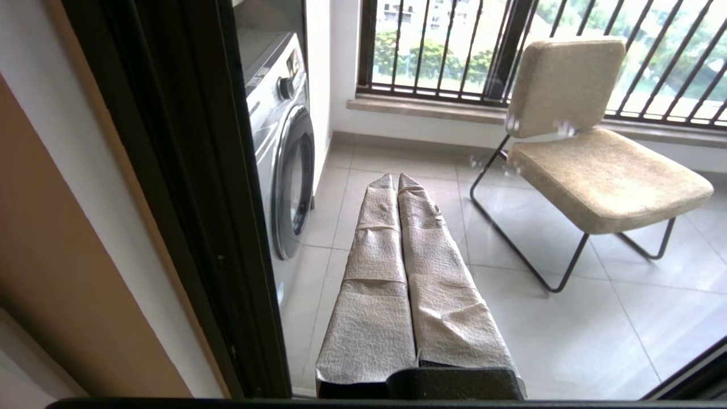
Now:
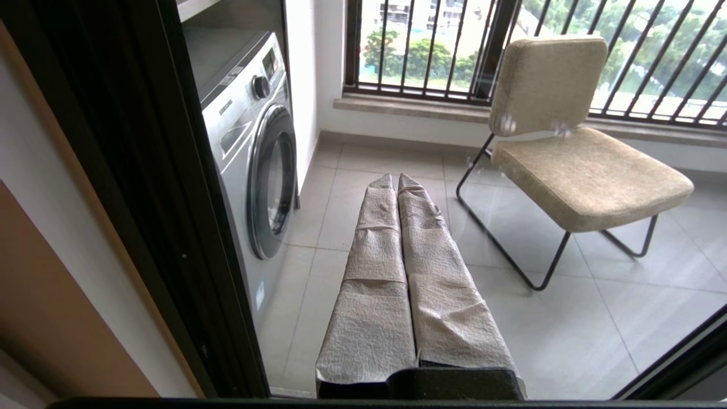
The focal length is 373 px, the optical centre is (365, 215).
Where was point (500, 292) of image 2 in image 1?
[516, 294]
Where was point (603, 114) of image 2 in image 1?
[617, 115]
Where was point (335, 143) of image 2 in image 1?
[348, 143]
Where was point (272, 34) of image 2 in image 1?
[294, 35]
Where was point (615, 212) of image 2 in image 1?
[634, 214]
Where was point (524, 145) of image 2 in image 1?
[540, 147]
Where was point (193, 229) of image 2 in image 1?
[232, 230]
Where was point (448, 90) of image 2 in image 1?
[462, 90]
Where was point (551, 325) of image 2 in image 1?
[569, 327]
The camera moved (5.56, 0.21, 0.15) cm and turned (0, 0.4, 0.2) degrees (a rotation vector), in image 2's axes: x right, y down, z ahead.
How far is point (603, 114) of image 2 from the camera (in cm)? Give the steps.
Same point in image 1: (617, 115)
Lens distortion: small
With the camera's turn undone = (617, 115) rotated by (0, -0.4, -0.2) degrees = (613, 115)
Disparity in x = 613 - 603 = 10 px
Pixels from centre = 613 - 365 = 248 px
Depth = (focal length * move right - pixels from centre * move ahead) / disparity = (373 * 5.56 - 248 * 0.15) / 10 = (2073.88 - 37.2) / 10 = 2036.68 / 10 = 203.7 cm
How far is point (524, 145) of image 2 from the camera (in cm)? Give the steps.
Same point in image 1: (540, 147)
Lens distortion: small
With the camera's turn undone = (540, 147) rotated by (0, -0.4, -0.2) degrees = (537, 147)
Disparity in x = 537 - 524 = 13 px
Pixels from centre = 537 - 365 = 172 px
Depth = (focal length * move right - pixels from centre * move ahead) / disparity = (373 * 5.56 - 172 * 0.15) / 13 = (2073.88 - 25.8) / 13 = 2048.08 / 13 = 157.5 cm
